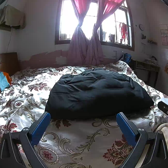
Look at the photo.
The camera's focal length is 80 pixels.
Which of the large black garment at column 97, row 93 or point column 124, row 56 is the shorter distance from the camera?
the large black garment at column 97, row 93
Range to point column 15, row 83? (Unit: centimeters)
approx. 77.2 cm
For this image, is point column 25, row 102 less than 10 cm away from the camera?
no
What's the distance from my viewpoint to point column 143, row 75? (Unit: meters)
approx. 1.695 m
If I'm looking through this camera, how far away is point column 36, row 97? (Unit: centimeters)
approx. 35.8 cm
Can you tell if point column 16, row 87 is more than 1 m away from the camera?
no
